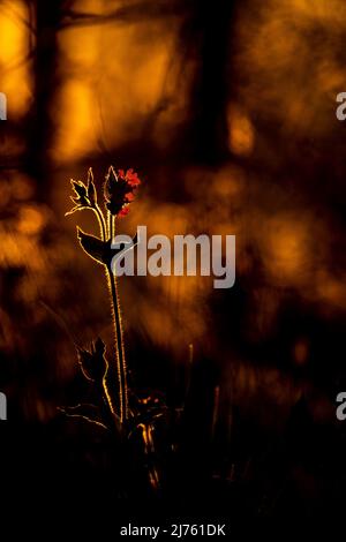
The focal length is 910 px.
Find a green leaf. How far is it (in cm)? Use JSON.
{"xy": [93, 361], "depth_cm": 69.5}
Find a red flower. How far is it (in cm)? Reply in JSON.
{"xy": [120, 190], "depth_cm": 69.1}
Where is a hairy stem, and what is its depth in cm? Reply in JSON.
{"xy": [119, 333], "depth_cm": 70.5}
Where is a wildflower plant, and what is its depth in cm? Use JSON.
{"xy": [93, 358], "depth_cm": 69.4}
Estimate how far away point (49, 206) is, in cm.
84.0
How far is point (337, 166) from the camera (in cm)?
83.0
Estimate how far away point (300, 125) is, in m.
0.830
